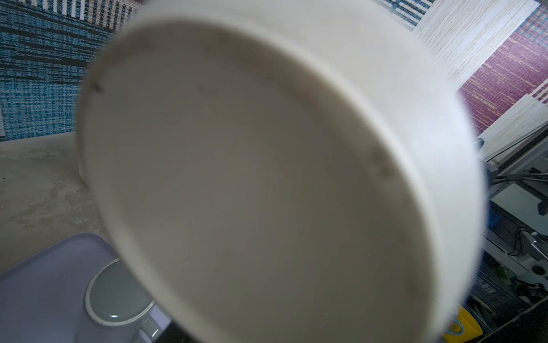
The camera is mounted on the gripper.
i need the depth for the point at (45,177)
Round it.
38 cm.
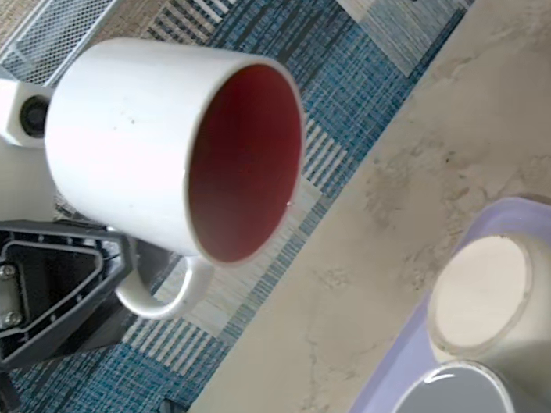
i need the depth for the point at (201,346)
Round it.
80 cm.
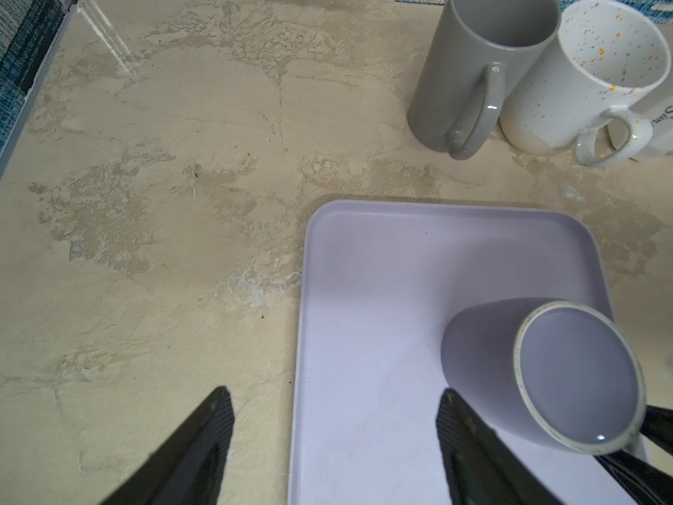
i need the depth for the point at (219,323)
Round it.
24 cm.
